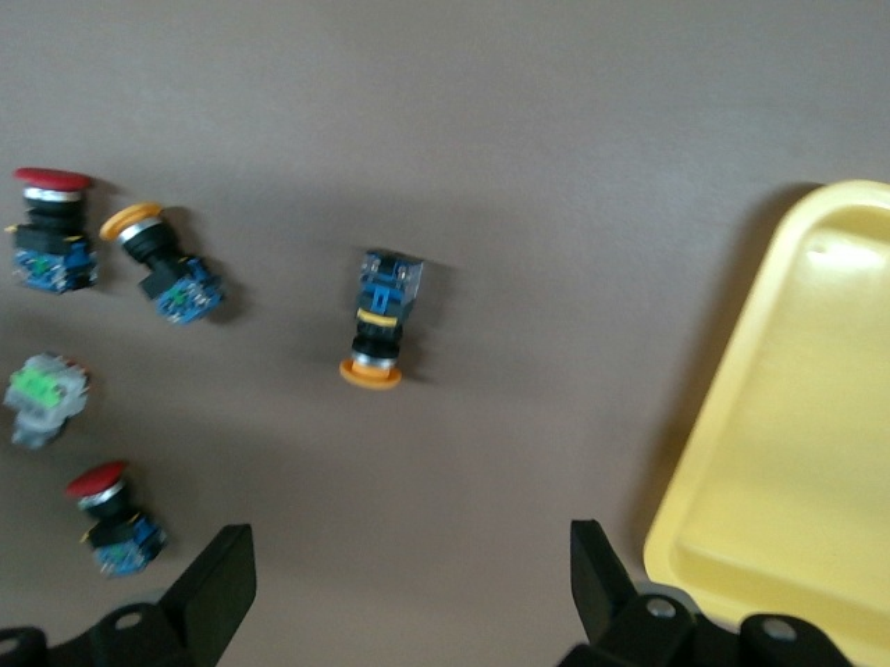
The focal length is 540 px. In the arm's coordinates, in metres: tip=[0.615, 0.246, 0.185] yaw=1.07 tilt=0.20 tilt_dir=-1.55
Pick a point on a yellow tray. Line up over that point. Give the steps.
Yellow tray: at (773, 517)
Going straight down, the gripper lands at: (478, 366)
Gap right in the picture ≈ 0.189 m
Gap up in the picture ≈ -0.094 m
Picture right, in the arm's axes = (cos(yaw), sin(yaw)) = (cos(1.07), sin(1.07)) = (0.480, 0.877)
Picture up, in the arm's axes = (-sin(yaw), cos(yaw)) = (-0.877, 0.480)
Move = gap right * picture right + gap up * picture up = 0.189 * (0.480, 0.877) + (-0.094) * (-0.877, 0.480) = (0.173, 0.121) m
Target = tip + move = (0.615, 0.246) + (0.173, 0.121) = (0.788, 0.367) m
Distance to move = sqrt(0.173^2 + 0.121^2) = 0.211 m
Lined up already (within 0.02 m)? 0.211 >= 0.02, so no
